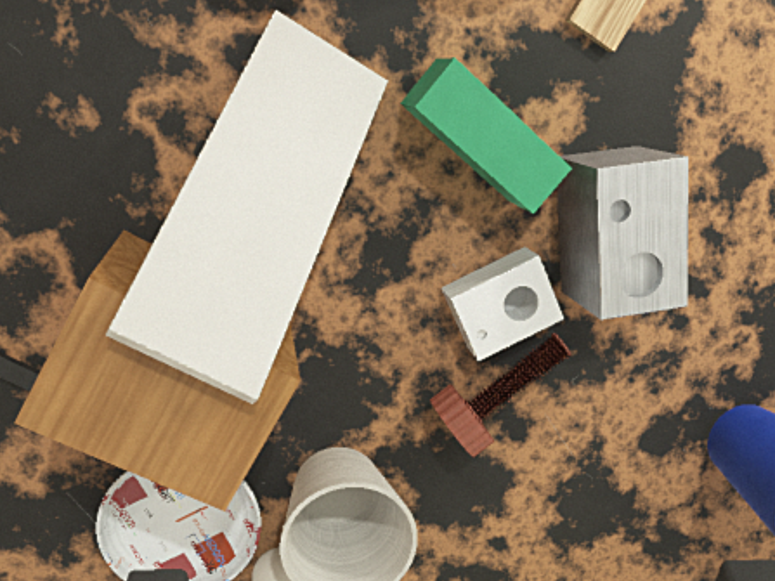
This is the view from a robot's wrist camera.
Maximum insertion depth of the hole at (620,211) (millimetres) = 7
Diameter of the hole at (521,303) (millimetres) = 23
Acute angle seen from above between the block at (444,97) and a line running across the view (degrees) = 40
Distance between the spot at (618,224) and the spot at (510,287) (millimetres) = 79
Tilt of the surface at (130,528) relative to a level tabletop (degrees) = 1
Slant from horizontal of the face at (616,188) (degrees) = 0
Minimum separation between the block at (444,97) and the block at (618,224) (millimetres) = 7
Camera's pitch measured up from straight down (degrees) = 17
